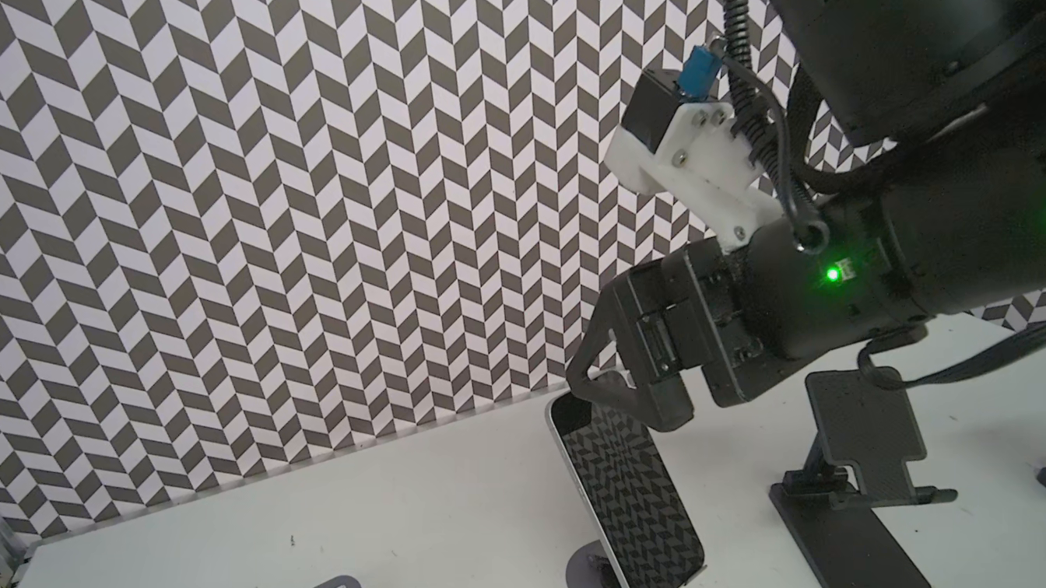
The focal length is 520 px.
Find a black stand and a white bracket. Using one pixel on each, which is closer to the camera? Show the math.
Black stand: pixel (868, 439), depth ≈ 36.8 cm
White bracket: pixel (702, 166), depth ≈ 23.4 cm
Comparison: 23.4 < 36.8
Closer: white bracket
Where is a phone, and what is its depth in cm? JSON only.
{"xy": [655, 552], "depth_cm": 35.0}
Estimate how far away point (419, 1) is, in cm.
44.0
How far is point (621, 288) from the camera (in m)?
0.22
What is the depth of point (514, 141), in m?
0.52
